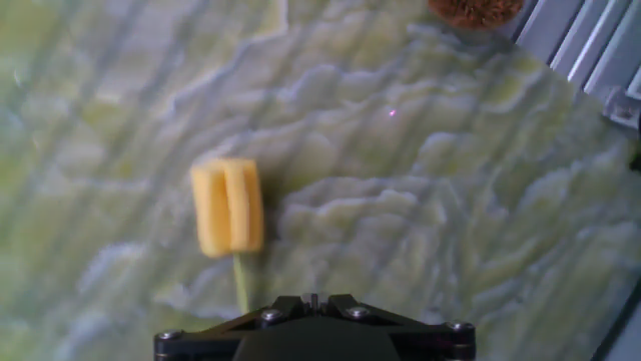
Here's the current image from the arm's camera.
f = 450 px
1. Distance of the surface at x=364, y=20 relative to the surface at x=37, y=208 in cm? Leave out the unit.
29.7
2. What is the distance between the camera and the surface at x=254, y=266 in cm? Leave out the unit.
38.0
3. which is deeper the surface at x=625, y=88 or the surface at x=37, y=208
surface at x=625, y=88
4. How much more distant from the viewpoint is the surface at x=598, y=128 than the surface at x=13, y=219 in cm? Leave out the unit.
6.8
5. What depth does the camera see the surface at x=364, y=20 at in cm? Leave out the unit.
37.3
6. If you measured straight from the surface at x=625, y=88 to the surface at x=13, y=219 with a ruler, what would you get in cm? Leave out the unit.
53.2
7. Could you tell me how far apart the surface at x=327, y=273 and the surface at x=254, y=266 really are in cm? Leave out the unit.
6.2
